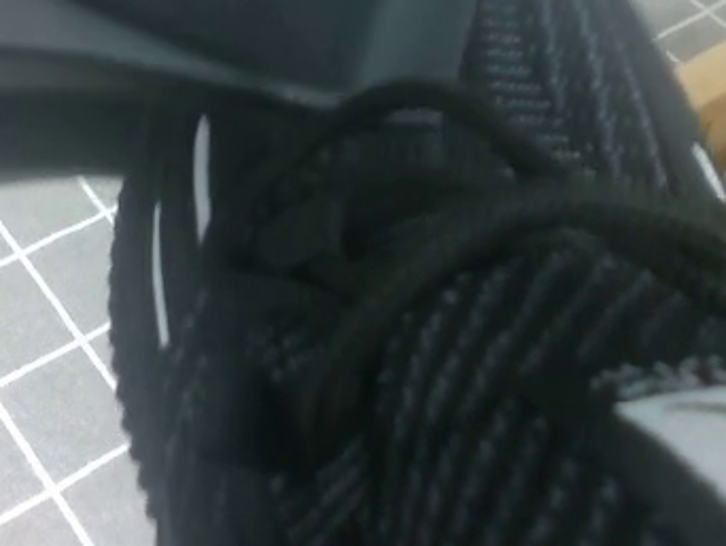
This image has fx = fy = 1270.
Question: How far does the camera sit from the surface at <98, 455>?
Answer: about 45.9 cm

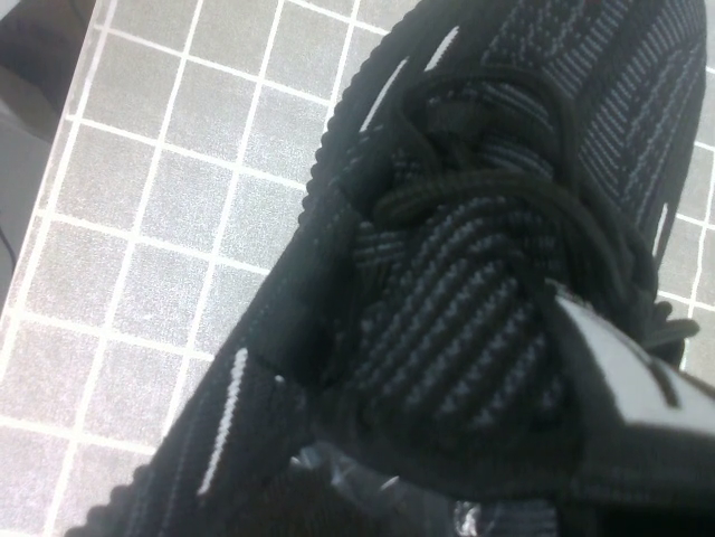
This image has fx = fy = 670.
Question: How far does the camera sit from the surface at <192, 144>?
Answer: about 34.2 cm

